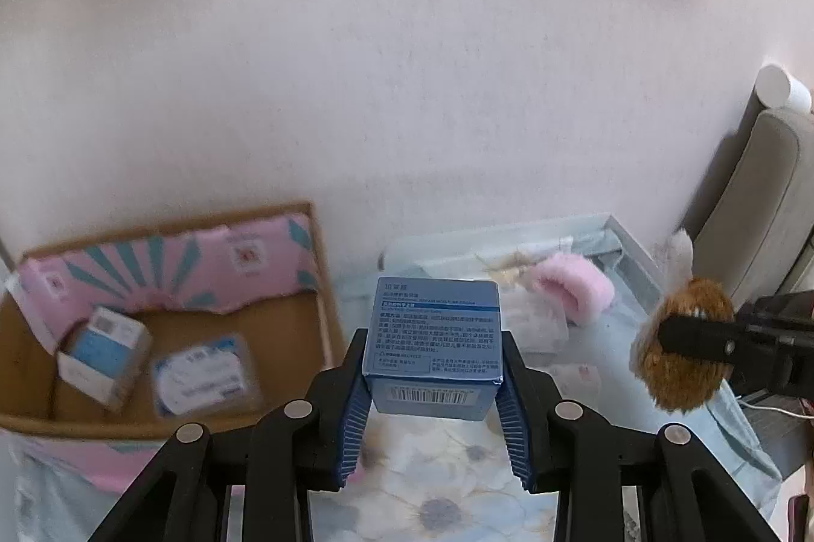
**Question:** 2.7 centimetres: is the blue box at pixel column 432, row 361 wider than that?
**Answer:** Yes

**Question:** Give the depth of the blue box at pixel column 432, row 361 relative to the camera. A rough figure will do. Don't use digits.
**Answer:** Ten centimetres

